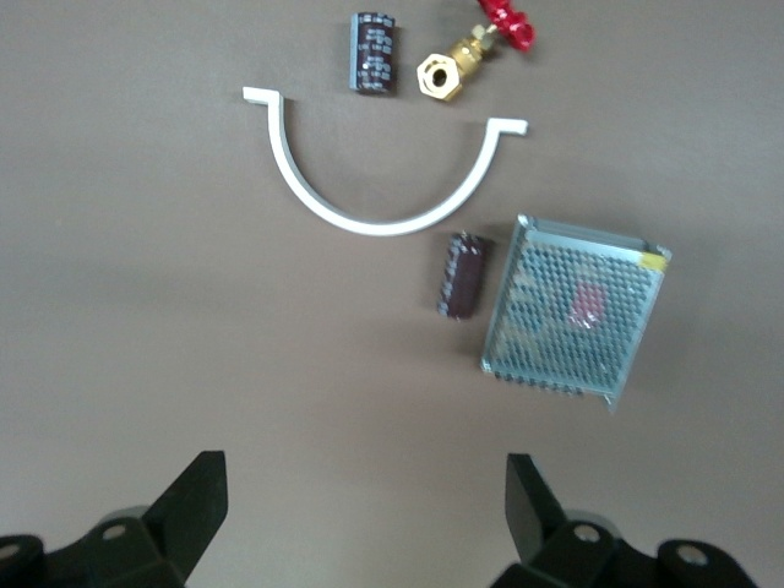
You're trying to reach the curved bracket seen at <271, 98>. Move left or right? Pretty sure it's left.
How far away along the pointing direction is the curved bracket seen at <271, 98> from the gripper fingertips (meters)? 0.181 meters along the approach axis.
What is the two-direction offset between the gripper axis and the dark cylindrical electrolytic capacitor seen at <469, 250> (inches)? Move the gripper 2.5 inches right and 3.2 inches up.
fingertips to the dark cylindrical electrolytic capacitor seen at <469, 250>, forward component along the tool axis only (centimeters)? About 19.6 centimeters, forward only.
